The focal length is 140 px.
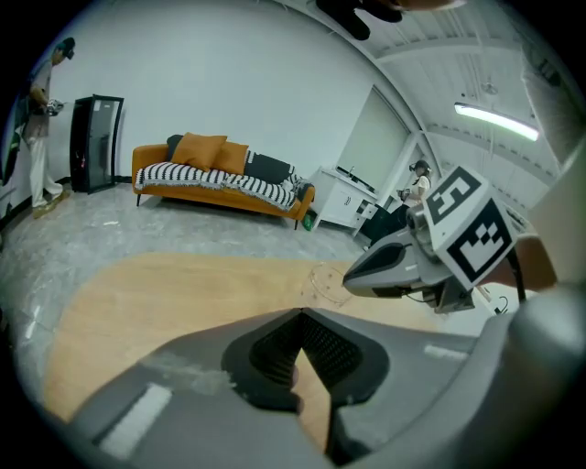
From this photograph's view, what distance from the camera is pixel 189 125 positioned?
0.91 metres

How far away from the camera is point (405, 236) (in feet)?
0.48

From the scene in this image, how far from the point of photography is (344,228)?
2139 millimetres

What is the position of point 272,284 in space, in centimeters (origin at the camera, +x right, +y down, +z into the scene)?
(-4.5, 9.2, 26.5)

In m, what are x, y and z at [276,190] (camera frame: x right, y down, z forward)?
(-0.165, -0.406, 1.148)

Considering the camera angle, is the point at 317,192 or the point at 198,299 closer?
the point at 198,299

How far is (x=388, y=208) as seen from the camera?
9.283 ft

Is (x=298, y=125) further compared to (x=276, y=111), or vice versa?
(x=298, y=125)

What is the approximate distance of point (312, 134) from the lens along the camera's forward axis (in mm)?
1338

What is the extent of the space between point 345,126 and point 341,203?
973 millimetres

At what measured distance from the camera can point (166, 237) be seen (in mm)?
693

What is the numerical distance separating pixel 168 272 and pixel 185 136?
4.539 feet

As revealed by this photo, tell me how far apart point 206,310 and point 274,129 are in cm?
160.3

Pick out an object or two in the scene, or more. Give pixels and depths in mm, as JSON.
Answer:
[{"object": "orange sofa", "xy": [216, 194], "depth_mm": 927}]

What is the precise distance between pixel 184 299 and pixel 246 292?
0.337ft

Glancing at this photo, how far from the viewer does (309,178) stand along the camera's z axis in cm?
165.1

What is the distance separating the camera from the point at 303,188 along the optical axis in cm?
120.6

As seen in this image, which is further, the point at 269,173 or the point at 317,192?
the point at 317,192
